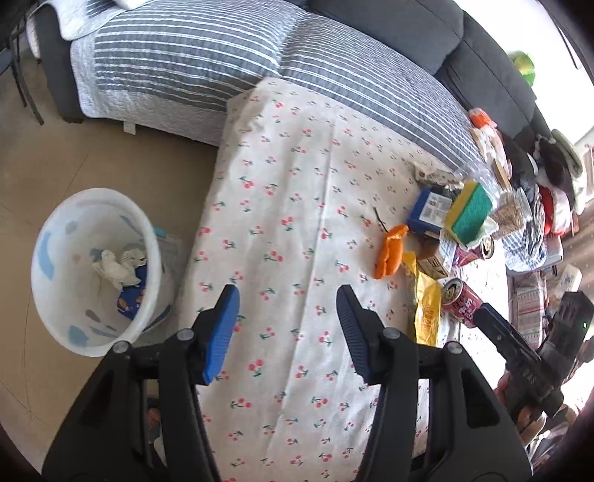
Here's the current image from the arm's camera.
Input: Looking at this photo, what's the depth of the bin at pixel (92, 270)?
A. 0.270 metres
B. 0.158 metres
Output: A
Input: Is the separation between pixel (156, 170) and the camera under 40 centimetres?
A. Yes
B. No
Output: B
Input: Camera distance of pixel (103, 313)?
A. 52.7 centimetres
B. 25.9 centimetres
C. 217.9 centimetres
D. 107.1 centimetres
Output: B
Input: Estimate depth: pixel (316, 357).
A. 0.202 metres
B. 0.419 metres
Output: A
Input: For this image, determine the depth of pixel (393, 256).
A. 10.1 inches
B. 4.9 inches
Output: A
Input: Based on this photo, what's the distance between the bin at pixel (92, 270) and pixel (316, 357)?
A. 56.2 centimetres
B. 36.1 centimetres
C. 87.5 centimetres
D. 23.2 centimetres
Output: B
